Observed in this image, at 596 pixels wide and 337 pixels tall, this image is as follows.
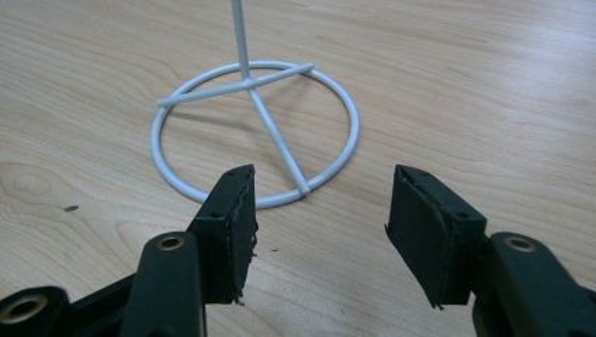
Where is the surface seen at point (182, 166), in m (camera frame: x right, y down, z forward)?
(-0.069, -0.001, 0.183)

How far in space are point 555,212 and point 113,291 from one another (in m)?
0.201

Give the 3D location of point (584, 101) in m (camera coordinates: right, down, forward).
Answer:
(0.204, -0.047, 0.216)

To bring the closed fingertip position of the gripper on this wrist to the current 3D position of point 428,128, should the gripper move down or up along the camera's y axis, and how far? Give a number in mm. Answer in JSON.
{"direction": "up", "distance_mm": 33}

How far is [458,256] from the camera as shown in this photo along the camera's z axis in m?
0.071

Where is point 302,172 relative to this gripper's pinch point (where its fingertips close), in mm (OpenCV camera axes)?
(-6, -4, 67)

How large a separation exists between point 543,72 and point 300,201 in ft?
0.742

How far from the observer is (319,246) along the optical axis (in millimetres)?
150

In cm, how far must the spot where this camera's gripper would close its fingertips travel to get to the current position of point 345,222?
5.4

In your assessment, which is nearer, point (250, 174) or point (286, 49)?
point (250, 174)

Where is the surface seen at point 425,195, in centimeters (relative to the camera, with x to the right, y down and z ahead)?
(3.4, 0.7, 8.2)

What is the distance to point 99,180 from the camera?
0.177 metres

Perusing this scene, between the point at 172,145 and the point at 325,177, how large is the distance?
100 millimetres

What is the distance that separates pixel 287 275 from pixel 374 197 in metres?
0.064

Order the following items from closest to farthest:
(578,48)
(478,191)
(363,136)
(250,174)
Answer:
(250,174) → (478,191) → (363,136) → (578,48)

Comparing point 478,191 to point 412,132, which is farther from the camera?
point 412,132

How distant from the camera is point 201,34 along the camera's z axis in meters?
0.281

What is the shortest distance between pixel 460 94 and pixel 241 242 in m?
0.209

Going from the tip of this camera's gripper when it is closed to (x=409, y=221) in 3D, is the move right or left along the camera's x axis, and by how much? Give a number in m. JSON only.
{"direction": "right", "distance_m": 0.024}

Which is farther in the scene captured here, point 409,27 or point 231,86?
point 409,27

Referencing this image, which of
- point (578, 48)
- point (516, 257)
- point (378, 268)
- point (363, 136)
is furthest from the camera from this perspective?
point (578, 48)

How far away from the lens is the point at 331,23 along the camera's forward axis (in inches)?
11.50

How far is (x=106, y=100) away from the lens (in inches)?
8.77

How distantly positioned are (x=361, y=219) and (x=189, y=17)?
0.878 ft

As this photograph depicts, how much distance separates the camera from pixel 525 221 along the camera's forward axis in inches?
6.21

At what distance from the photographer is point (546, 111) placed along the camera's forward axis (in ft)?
0.690

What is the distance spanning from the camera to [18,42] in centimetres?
27.5
